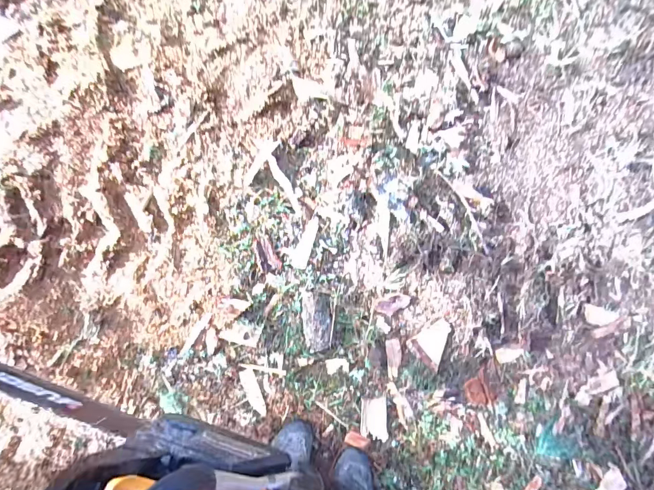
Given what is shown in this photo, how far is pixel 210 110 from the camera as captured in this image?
0.993m

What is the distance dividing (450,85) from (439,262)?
21.32 inches

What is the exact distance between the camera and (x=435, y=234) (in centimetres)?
108.7

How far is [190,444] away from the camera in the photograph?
1.562 ft

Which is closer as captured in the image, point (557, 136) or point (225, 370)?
point (225, 370)

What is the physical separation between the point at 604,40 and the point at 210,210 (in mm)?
1349

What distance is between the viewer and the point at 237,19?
1064 mm

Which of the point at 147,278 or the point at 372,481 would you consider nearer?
the point at 147,278

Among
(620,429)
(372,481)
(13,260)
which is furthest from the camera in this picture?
(620,429)

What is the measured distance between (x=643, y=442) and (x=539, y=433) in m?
0.339

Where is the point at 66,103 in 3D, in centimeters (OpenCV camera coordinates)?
(-62.9, -34.2, 91.7)

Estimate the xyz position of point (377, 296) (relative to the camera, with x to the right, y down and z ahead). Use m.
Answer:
(0.130, 0.135, 1.046)

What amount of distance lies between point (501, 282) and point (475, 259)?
9.8 centimetres

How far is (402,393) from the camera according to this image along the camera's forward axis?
1068mm

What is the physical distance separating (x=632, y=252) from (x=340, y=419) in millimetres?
1024

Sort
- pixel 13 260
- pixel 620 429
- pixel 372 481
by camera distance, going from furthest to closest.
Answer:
pixel 620 429 > pixel 372 481 > pixel 13 260

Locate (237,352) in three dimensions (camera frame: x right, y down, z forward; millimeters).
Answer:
(-226, 271, 974)

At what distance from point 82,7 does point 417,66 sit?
925mm

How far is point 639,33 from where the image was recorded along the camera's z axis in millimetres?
1313

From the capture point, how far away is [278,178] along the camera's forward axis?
1.009 m

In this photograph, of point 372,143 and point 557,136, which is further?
point 557,136

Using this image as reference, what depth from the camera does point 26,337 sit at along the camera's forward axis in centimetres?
85.0

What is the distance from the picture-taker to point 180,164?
3.136 ft
